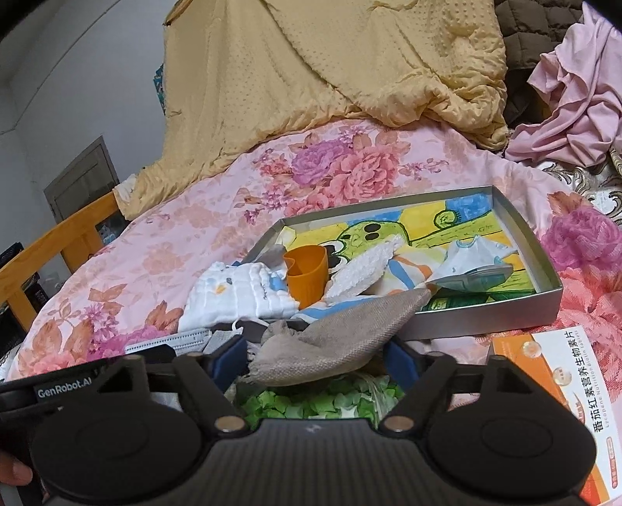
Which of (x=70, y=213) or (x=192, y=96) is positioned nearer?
(x=192, y=96)

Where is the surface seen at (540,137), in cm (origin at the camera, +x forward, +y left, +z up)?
(31.3, -35.4, 20.8)

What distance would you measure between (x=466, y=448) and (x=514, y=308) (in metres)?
0.177

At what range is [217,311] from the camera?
0.251m

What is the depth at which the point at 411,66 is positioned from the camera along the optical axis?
23.76 inches

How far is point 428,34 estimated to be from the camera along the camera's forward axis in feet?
1.813

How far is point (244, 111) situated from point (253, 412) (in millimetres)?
772

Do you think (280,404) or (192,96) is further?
(192,96)

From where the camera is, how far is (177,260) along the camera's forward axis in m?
0.438

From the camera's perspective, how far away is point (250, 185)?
0.576 m

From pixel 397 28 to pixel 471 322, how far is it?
88.2cm

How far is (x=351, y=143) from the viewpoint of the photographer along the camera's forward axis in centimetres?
58.0

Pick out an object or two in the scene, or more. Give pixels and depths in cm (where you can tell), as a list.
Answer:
- beige cloth pouch [338, 339]
- tray [544, 273]: 19.6 cm

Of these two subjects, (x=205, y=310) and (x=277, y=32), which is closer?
(x=205, y=310)

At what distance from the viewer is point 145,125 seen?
111.3cm

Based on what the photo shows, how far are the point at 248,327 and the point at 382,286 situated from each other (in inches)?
4.60

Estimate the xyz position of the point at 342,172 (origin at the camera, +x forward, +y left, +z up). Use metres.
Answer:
(0.554, -0.055, 0.196)

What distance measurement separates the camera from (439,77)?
1.776ft
